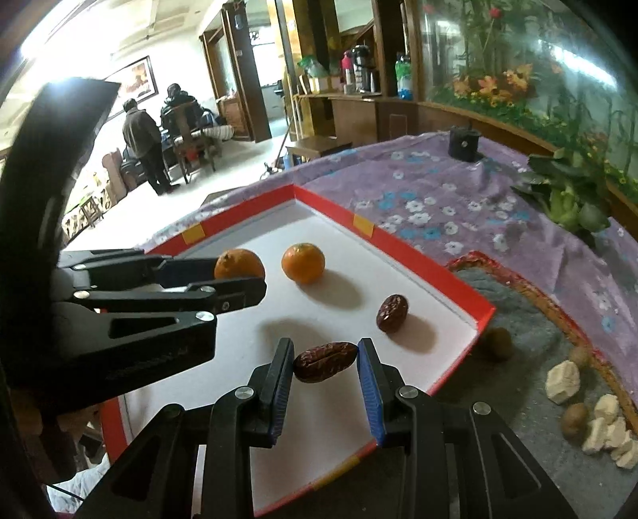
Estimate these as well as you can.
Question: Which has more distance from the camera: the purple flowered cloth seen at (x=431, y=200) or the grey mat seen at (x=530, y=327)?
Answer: My answer is the purple flowered cloth.

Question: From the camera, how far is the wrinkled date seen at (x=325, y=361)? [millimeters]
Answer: Close to 109 mm.

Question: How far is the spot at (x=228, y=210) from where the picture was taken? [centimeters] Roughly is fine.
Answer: 26 cm.

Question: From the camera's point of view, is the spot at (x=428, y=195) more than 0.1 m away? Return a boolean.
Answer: true

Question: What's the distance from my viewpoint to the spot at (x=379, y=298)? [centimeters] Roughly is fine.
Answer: 18 cm or so.

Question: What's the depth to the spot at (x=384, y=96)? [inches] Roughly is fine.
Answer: About 46 in.

